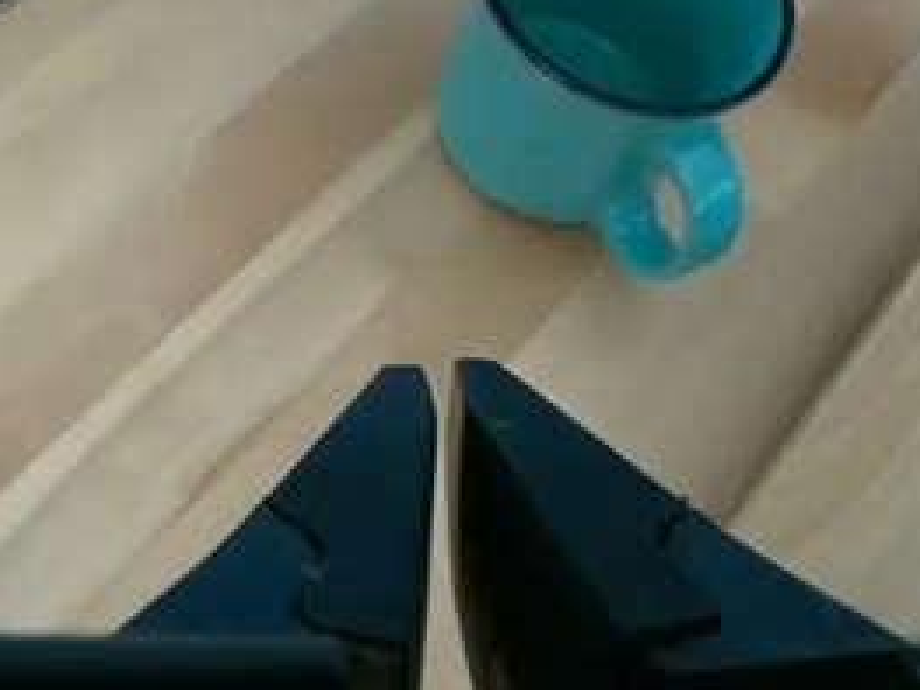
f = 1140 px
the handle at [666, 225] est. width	5 centimeters
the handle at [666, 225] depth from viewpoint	39 centimeters
